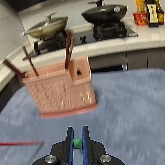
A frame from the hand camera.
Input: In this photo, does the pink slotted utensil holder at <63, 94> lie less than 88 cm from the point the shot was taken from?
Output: yes
